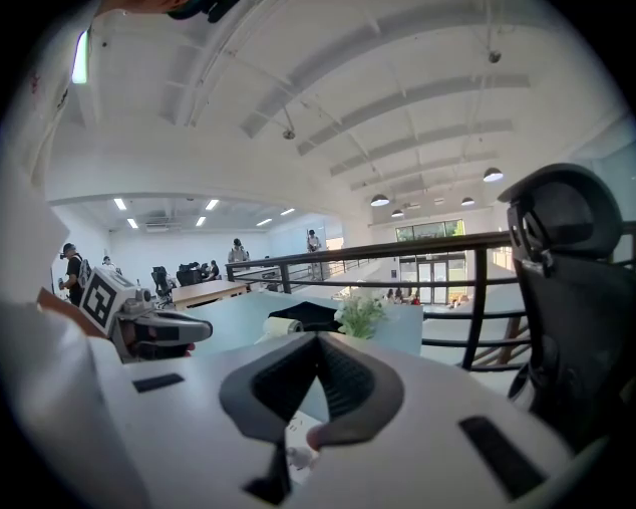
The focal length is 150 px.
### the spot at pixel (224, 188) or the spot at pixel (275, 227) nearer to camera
the spot at pixel (224, 188)

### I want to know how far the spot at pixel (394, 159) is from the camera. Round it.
4.0 m

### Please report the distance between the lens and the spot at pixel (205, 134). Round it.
1.9 m

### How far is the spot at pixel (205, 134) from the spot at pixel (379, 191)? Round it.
6.2 m

